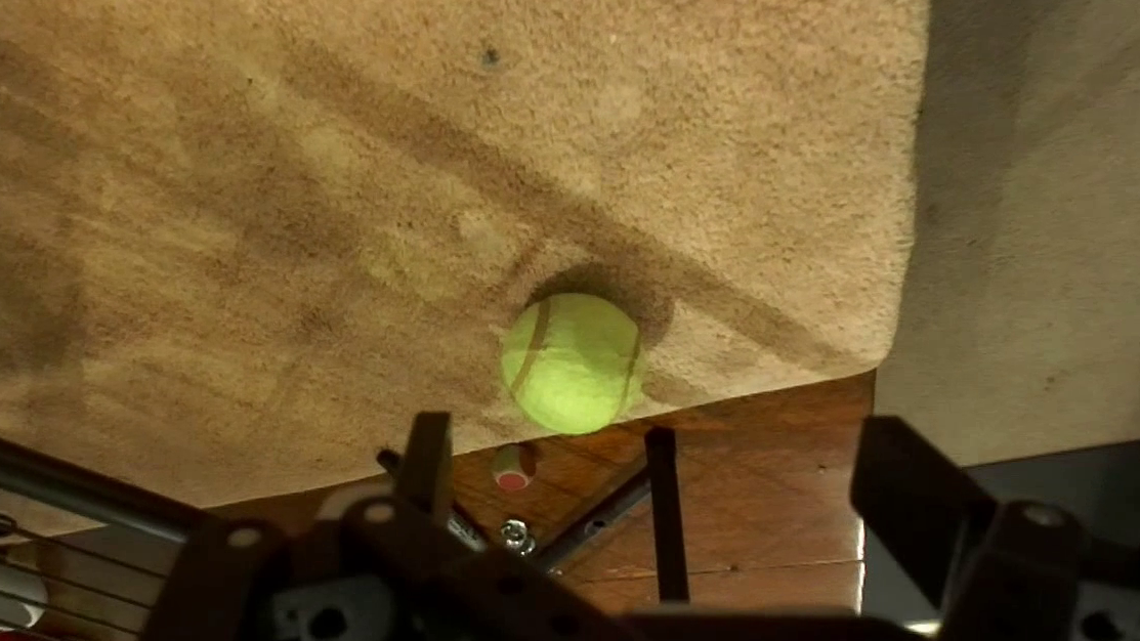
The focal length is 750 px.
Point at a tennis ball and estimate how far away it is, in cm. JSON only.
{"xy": [573, 368], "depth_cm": 30.6}
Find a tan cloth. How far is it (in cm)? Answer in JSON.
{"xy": [222, 201], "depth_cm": 32.4}
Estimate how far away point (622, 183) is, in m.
0.301
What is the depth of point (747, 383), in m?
0.376
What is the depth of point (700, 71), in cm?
26.7
